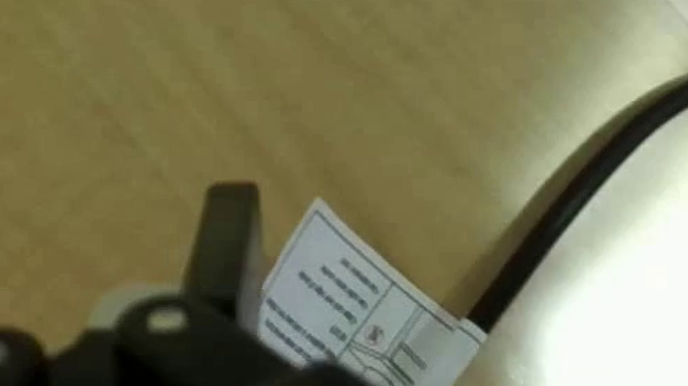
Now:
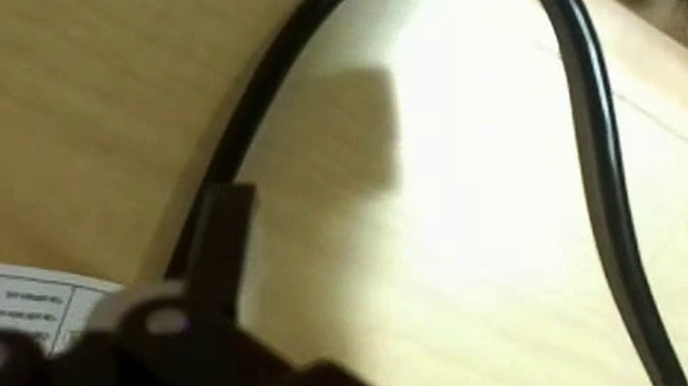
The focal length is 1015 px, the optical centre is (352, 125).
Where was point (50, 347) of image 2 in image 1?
[355, 334]
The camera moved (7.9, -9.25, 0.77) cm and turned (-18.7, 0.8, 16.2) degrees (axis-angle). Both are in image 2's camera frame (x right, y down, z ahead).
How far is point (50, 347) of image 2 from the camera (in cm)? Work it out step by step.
In image 1: (355, 334)
Lens distortion: small
Corrected for the turn = (355, 334) rotated by (18.7, -0.8, -16.2) degrees = (352, -3)
Disparity in y = -3 - 347 = -350 px
Pixels from centre = -3 - 125 = -128 px
Depth = (focal length * move down - pixels from centre * move ahead) / disparity = (1015 * (-9.25) - (-128) * 0.77) / (-350) = (-9388.75 - (-98.56)) / (-350) = -9290.19 / (-350) = 26.5 cm
